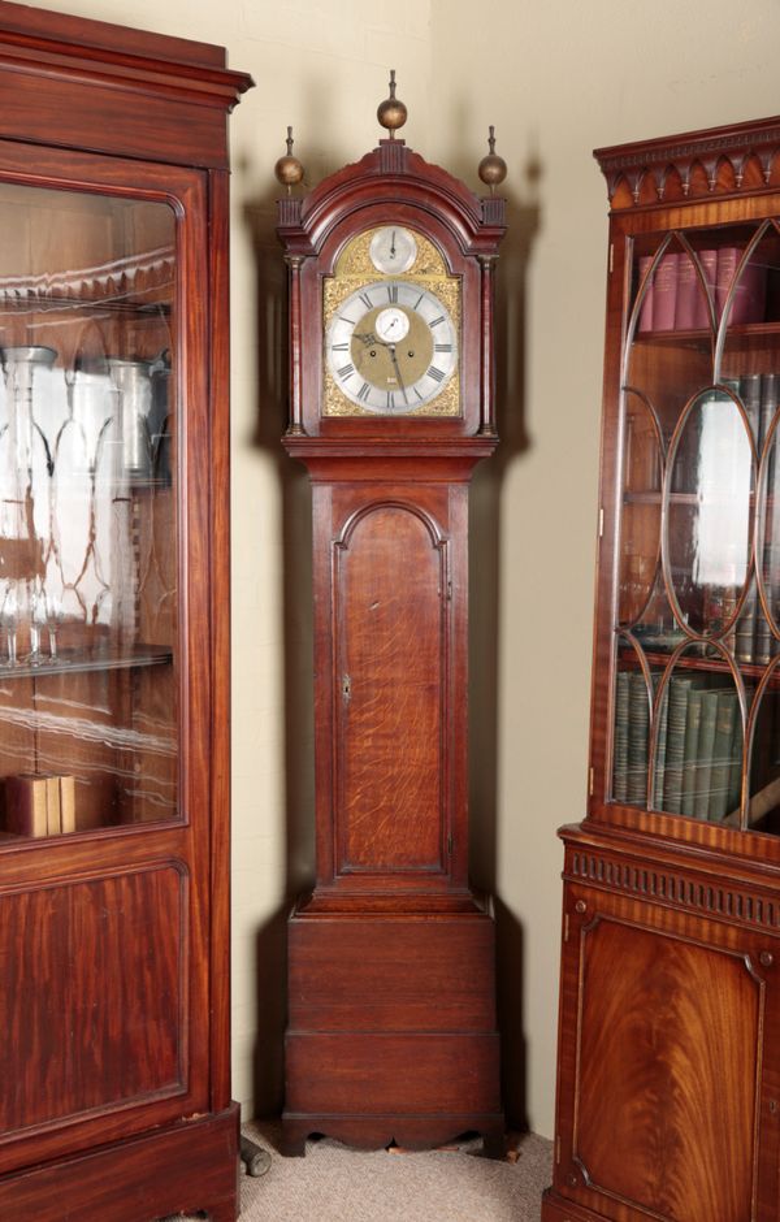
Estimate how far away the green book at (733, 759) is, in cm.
215.6
